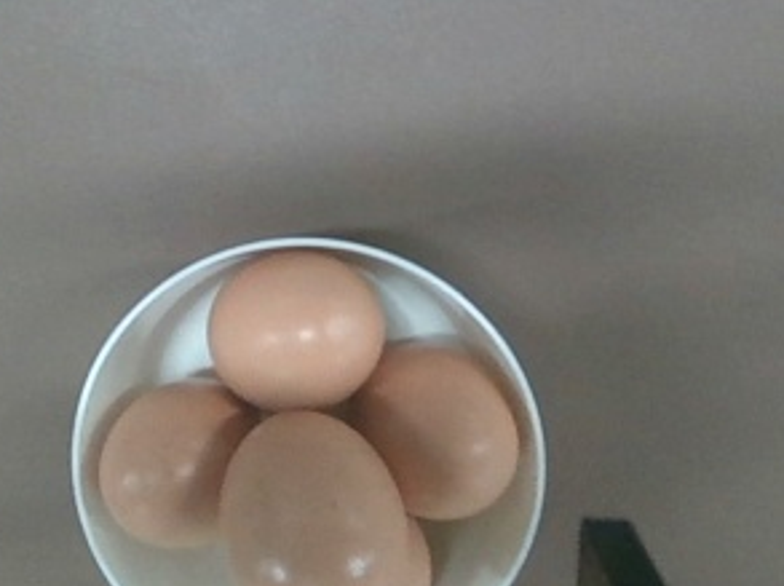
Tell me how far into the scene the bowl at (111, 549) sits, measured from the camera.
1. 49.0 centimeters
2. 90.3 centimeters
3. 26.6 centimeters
3

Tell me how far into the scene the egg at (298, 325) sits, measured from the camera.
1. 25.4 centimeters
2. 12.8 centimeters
1

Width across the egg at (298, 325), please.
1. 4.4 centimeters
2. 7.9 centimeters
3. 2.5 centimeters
1

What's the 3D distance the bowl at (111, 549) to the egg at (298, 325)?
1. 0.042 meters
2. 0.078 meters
2

